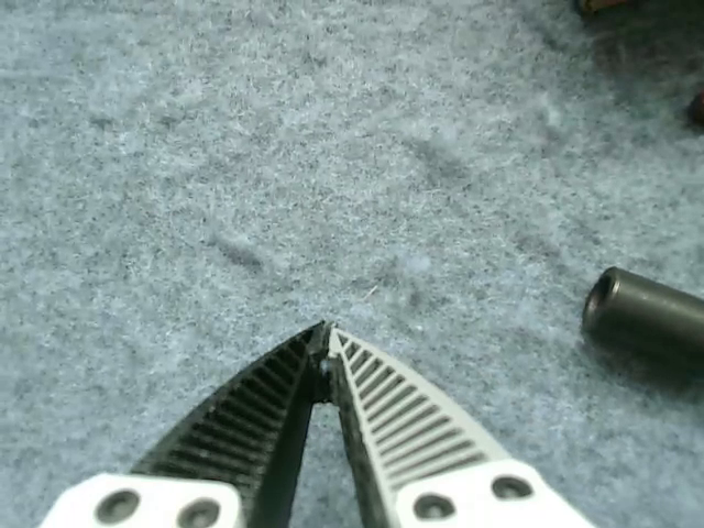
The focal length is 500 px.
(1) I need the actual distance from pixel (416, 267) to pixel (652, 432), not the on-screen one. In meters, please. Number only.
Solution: 0.074
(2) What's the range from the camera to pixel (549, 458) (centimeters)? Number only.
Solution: 13.1
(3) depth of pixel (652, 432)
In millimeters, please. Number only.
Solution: 128
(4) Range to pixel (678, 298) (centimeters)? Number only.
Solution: 11.9
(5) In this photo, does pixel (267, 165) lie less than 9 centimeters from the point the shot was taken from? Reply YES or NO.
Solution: NO
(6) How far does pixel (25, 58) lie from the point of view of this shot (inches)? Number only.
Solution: 7.0
